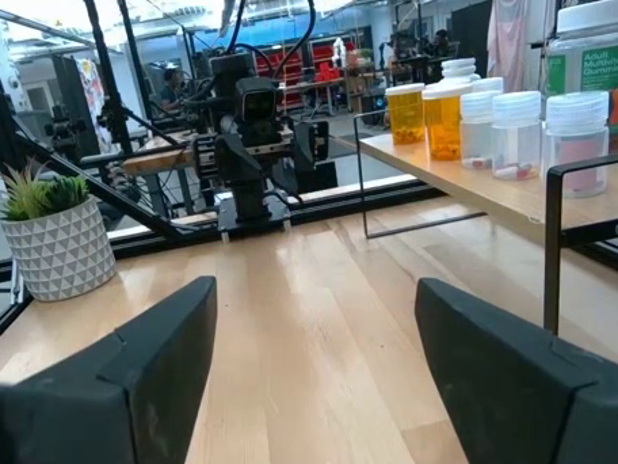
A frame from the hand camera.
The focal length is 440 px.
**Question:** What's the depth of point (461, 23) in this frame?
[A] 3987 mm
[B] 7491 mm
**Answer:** [A]

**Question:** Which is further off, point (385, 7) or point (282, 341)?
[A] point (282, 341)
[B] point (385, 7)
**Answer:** [B]

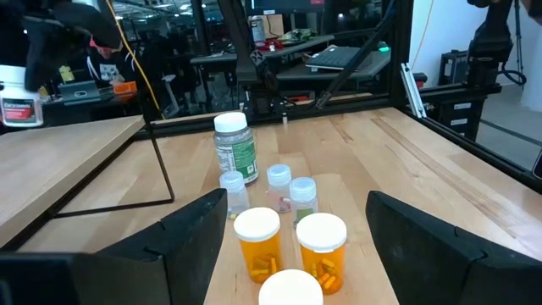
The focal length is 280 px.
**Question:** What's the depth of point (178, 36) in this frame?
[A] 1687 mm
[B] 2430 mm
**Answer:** [B]

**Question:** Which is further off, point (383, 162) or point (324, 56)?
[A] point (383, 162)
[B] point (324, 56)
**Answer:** [B]

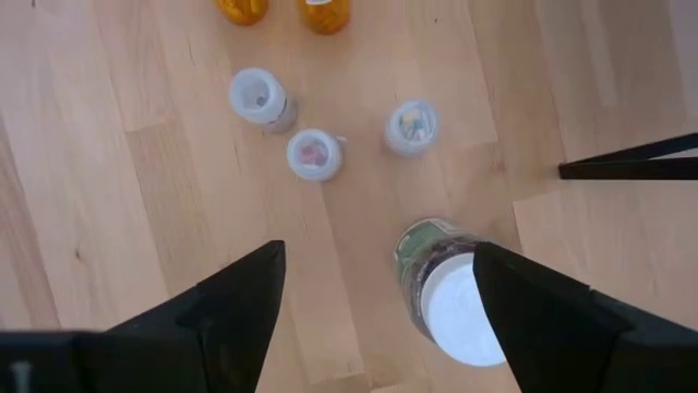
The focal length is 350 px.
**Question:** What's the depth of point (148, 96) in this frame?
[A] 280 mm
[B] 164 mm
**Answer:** [A]

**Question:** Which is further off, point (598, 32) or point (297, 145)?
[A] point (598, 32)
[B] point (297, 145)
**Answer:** [A]

